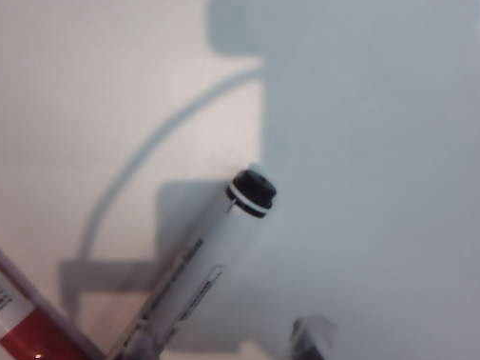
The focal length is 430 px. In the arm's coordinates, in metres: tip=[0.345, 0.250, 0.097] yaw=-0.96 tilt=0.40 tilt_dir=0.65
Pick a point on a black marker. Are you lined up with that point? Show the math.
Black marker: at (204, 277)
Where the gripper would land: (246, 242)
Offset right in the image ≈ -0.013 m
Offset up in the image ≈ -0.009 m
Image right, in the arm's axes = (cos(yaw), sin(yaw)) = (cos(-0.96), sin(-0.96)) = (0.574, -0.819)
Image up, in the arm's axes = (-sin(yaw), cos(yaw)) = (0.819, 0.574)
Move = offset right · image right + offset up · image up = -0.013 · (0.574, -0.819) + (-0.009) · (0.819, 0.574) = (-0.015, 0.005) m
New position = tip + move = (0.345, 0.250) + (-0.015, 0.005) = (0.330, 0.255) m
Length of the move = √((-0.015)² + 0.005²) = 0.016 m
Lined up (within 0.02 m)? 0.016 < 0.02, so yes
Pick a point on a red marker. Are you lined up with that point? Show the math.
Red marker: at (5, 310)
Where the gripper would land: (246, 242)
Offset right in the image ≈ -0.081 m
Offset up in the image ≈ -0.024 m
Image right, in the arm's axes = (cos(yaw), sin(yaw)) = (cos(-0.96), sin(-0.96)) = (0.574, -0.819)
Image up, in the arm's axes = (-sin(yaw), cos(yaw)) = (0.819, 0.574)
Move = offset right · image right + offset up · image up = -0.081 · (0.574, -0.819) + (-0.024) · (0.819, 0.574) = (-0.066, 0.053) m
New position = tip + move = (0.345, 0.250) + (-0.066, 0.053) = (0.279, 0.303) m
Length of the move = √((-0.066)² + 0.053²) = 0.085 m
Lined up (within 0.02 m)? 0.085 ≥ 0.02, so no
